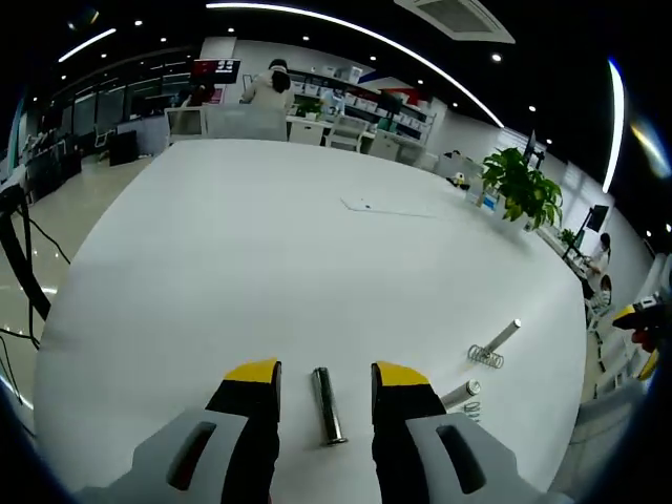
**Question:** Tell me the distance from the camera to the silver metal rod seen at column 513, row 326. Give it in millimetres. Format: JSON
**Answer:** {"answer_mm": 167}

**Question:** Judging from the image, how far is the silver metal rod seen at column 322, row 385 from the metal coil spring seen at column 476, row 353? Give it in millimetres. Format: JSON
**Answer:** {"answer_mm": 180}

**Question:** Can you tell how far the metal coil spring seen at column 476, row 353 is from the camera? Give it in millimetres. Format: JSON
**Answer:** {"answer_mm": 196}

